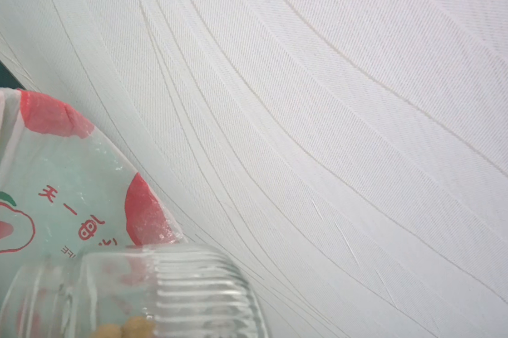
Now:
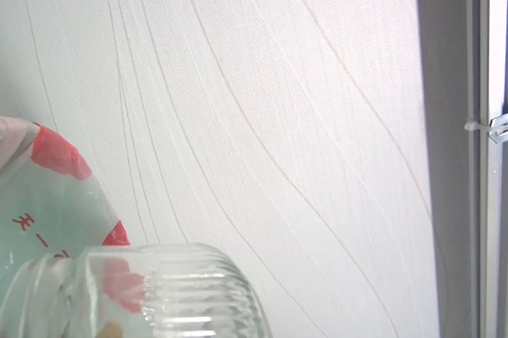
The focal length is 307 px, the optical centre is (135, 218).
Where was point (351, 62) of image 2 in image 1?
out of view
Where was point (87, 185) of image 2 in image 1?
[92, 142]
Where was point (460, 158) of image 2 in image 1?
out of view
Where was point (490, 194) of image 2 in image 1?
out of view
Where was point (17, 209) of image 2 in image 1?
[37, 182]
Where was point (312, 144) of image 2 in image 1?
[407, 20]
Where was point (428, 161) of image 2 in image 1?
out of view
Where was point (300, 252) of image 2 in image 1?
[413, 168]
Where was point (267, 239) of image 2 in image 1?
[363, 161]
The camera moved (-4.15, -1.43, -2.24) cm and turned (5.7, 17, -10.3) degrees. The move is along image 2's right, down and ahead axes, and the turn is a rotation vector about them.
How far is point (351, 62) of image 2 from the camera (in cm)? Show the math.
Match in image 1: out of view, so can't triangulate
Depth by eye ~ 34.0 cm
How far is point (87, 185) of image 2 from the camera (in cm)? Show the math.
Match in image 1: (92, 142)
Lens distortion: small
With the camera's turn undone = (92, 142) rotated by (-5.7, -17, 10.3) degrees = (8, 153)
Disparity in x = 8 - 87 = -79 px
Pixels from centre = 8 - 135 = -127 px
Depth = (focal length * move right - pixels from centre * move ahead) / disparity = (307 * (-4.15) - (-127) * (-2.24)) / (-79) = (-1274.05 - 284.48) / (-79) = -1558.53 / (-79) = 19.7 cm
